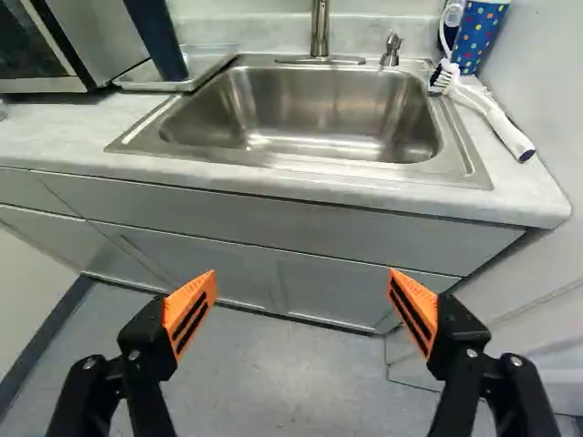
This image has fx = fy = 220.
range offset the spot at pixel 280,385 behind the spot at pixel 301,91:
8.9 inches
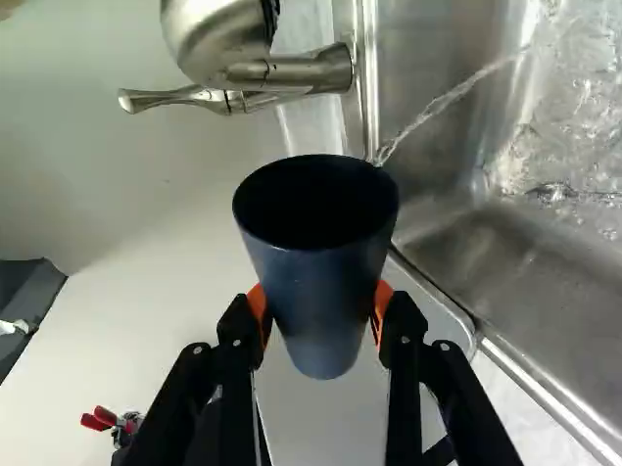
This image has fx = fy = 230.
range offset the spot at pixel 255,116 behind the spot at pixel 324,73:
4.4 inches
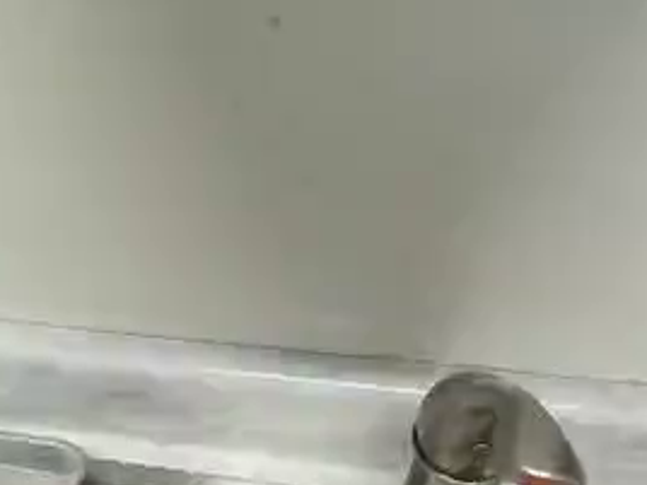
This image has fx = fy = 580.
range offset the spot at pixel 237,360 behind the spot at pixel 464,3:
4.9 inches
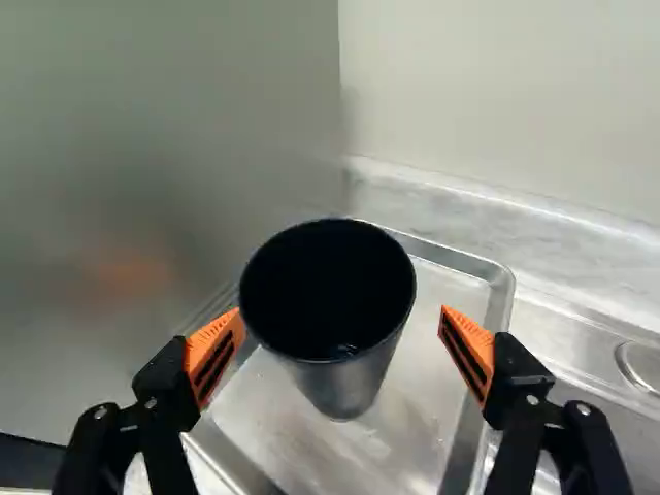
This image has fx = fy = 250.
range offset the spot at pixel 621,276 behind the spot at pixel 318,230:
4.4 inches
